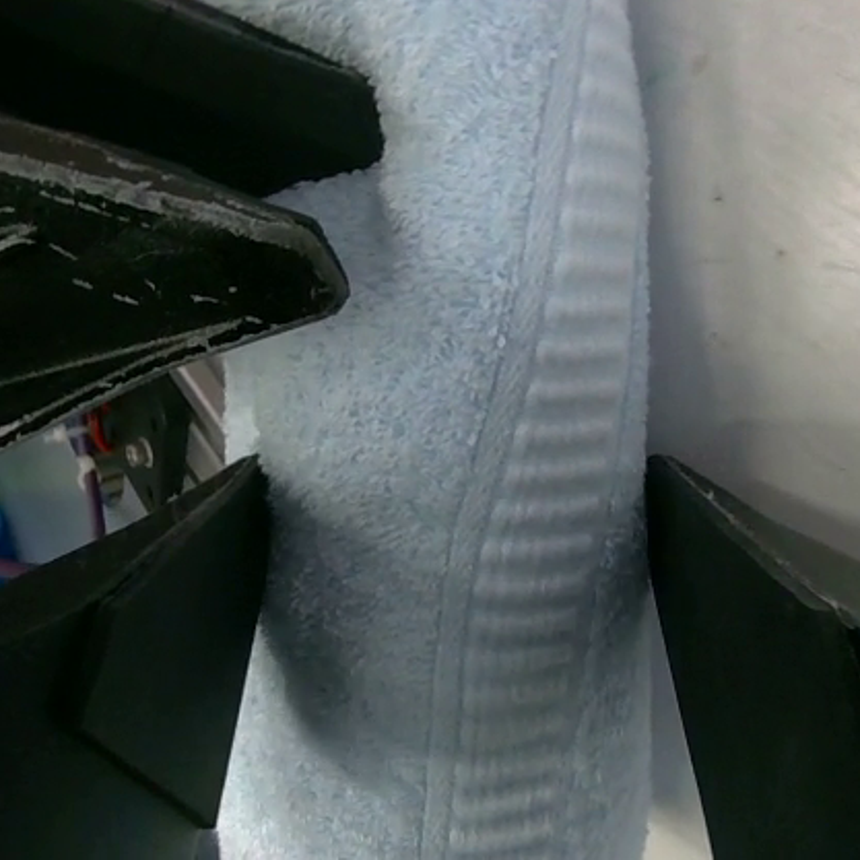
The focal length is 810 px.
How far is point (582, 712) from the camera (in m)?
0.129
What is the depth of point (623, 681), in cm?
13.4
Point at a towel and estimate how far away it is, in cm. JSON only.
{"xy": [446, 693], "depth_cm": 12.0}
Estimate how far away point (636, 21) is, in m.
0.132
